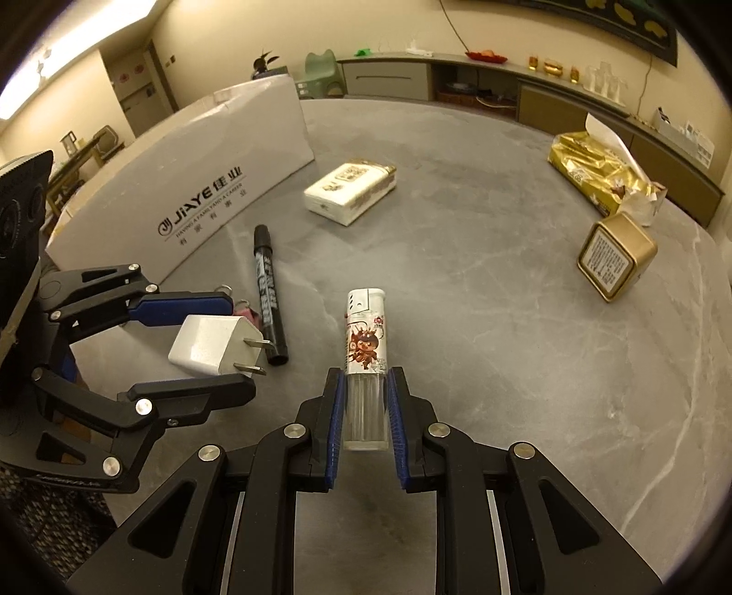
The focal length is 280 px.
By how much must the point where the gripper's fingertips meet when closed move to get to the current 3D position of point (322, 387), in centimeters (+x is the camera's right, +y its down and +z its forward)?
(-2.4, 1.2, 2.7)

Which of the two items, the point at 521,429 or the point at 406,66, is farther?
the point at 406,66

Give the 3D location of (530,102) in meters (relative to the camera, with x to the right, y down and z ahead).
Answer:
(0.762, -0.910, 0.865)

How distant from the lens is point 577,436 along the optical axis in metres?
0.112

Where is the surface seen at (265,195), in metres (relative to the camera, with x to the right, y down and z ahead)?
(-0.110, -0.122, 0.291)

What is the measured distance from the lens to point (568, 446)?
110 mm

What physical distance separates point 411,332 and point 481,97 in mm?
1562

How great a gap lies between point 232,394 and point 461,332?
130 mm

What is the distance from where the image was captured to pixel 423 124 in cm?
35.8

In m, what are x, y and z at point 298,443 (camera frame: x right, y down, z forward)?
(-0.018, 0.040, 0.072)

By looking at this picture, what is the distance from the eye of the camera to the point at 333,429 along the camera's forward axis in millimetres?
81

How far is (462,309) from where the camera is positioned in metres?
0.172

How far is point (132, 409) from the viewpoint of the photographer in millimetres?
72

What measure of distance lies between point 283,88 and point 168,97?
588.3 cm

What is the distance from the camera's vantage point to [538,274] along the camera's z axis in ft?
0.581

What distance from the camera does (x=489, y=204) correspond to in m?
0.228

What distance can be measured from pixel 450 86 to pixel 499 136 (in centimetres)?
132.5

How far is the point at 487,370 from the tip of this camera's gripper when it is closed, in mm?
72

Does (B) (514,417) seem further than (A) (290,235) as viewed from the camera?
No

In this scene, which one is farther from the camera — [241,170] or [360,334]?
[241,170]

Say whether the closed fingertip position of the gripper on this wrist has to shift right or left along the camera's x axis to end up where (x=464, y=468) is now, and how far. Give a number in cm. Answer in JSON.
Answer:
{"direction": "right", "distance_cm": 2.5}

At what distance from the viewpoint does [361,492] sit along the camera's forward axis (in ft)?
0.392

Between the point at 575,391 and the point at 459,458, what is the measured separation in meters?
0.118

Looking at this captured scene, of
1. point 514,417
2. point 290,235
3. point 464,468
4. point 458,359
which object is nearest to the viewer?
point 464,468

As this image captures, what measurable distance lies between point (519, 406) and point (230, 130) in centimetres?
32.2

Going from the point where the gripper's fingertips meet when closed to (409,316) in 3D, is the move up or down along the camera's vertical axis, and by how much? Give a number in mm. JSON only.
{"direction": "up", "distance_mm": 28}

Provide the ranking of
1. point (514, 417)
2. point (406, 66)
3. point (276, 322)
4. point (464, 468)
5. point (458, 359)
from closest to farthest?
point (464, 468) < point (514, 417) < point (458, 359) < point (276, 322) < point (406, 66)
